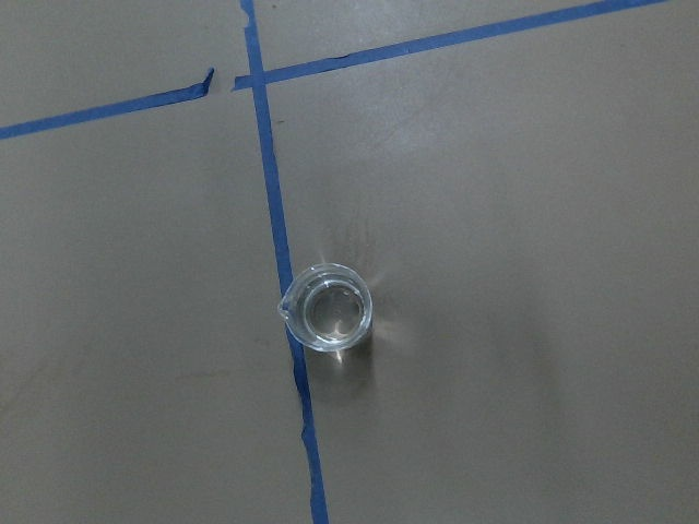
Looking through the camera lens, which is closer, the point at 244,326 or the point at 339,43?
the point at 244,326

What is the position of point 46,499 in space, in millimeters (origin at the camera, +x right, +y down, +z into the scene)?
(-204, 160, 336)

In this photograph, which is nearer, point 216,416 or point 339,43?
point 216,416

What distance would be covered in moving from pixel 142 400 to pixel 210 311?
0.074m

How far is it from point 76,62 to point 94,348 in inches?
8.81

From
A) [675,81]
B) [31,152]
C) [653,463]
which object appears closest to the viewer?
[653,463]

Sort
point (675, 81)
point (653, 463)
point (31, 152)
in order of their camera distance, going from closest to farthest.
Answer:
point (653, 463)
point (675, 81)
point (31, 152)

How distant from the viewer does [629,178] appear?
0.342 metres

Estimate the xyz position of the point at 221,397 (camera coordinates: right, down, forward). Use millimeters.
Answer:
(-87, 92, 339)

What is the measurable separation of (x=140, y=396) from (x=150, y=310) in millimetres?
59

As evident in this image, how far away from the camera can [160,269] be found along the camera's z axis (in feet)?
1.176

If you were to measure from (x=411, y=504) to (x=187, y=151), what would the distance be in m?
0.288

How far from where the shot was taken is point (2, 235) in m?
0.374

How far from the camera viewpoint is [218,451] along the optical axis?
1.090ft

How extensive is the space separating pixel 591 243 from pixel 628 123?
9.0 centimetres

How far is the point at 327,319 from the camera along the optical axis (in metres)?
0.341

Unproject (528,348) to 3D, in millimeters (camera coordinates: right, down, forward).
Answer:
(115, 57, 327)

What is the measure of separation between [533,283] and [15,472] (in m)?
0.372

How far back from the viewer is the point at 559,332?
32.8cm

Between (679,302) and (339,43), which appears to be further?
(339,43)

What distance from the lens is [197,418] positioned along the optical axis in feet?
1.107

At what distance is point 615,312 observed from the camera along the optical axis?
0.327m

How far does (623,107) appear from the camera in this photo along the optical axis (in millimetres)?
351
